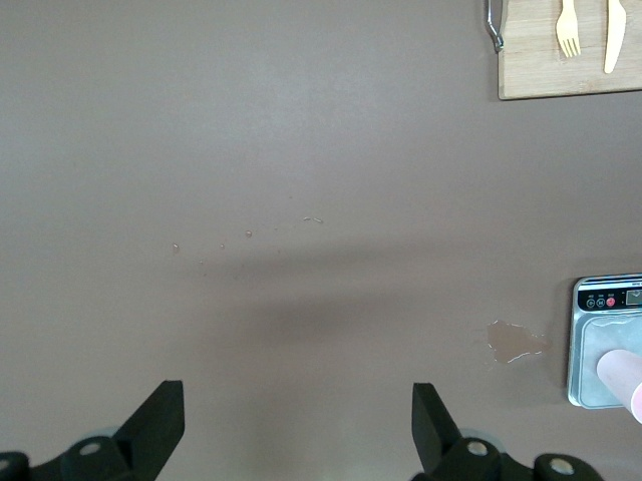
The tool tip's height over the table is 39.0 cm.
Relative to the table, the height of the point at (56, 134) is 0.0 cm.
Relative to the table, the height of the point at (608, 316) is 2.7 cm.
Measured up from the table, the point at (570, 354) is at 1.9 cm.
